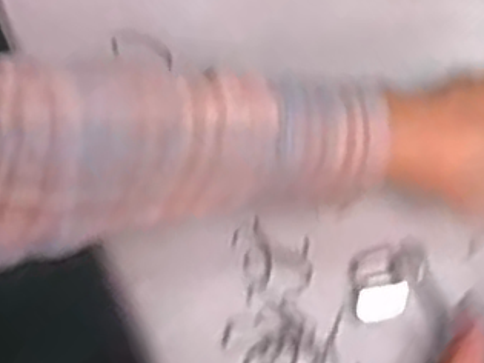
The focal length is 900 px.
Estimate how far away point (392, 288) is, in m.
0.460
